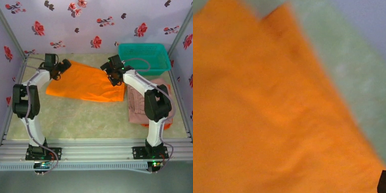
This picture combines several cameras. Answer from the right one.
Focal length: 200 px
Centering the tool tip on the cloth seen at column 249, row 125 calls for a sideways translation of 1.2 in to the left.
Only counting the approach direction, the cloth seen at column 249, row 125 is forward of the fingertip plane by 3.5 in.
